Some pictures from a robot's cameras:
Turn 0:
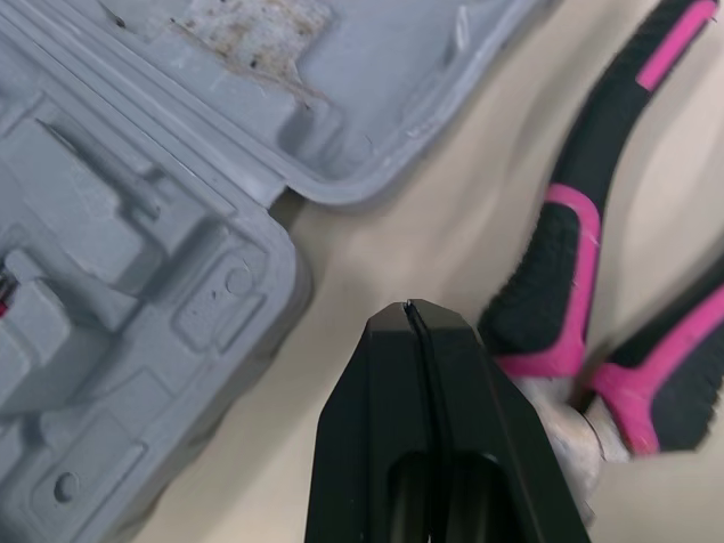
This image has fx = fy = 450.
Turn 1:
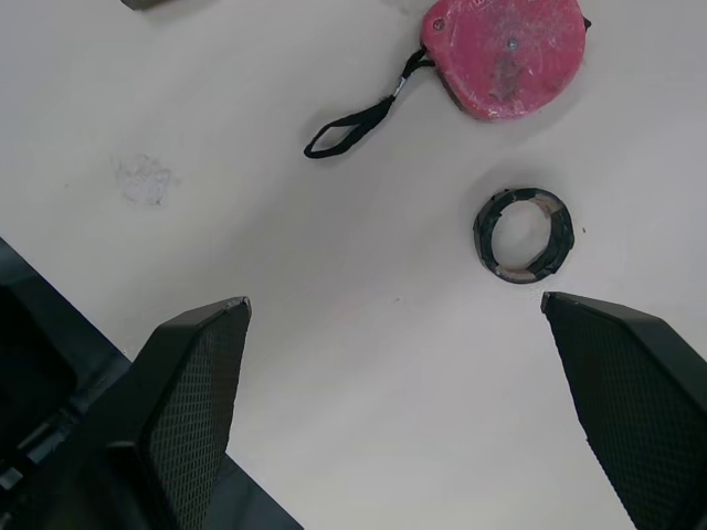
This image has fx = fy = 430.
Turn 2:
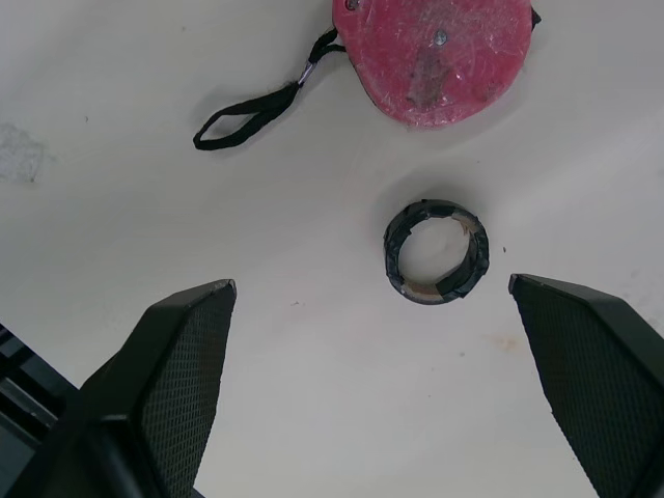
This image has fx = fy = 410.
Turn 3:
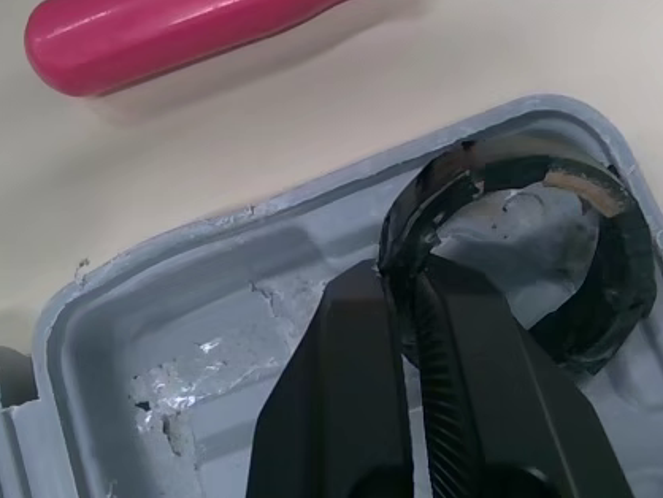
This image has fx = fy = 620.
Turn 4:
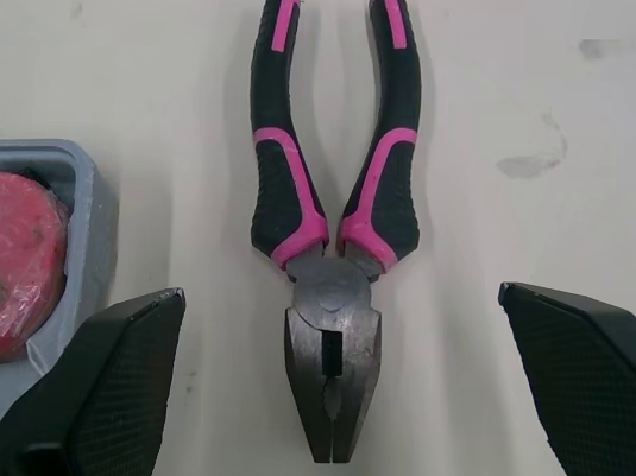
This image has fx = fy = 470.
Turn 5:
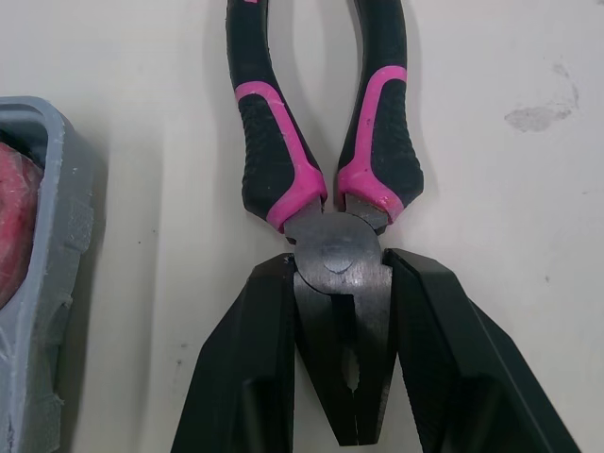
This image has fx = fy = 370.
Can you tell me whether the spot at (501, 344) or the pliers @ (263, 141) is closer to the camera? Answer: spot at (501, 344)
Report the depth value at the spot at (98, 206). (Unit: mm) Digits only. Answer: 117
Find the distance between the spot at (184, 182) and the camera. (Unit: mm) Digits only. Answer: 120
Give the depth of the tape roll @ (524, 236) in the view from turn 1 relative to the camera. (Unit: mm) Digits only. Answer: 208
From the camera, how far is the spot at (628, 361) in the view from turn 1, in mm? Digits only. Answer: 73
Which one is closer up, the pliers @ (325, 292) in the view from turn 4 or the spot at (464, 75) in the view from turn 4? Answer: pliers @ (325, 292) in the view from turn 4
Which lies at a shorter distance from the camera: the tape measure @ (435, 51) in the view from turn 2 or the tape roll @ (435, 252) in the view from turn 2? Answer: tape measure
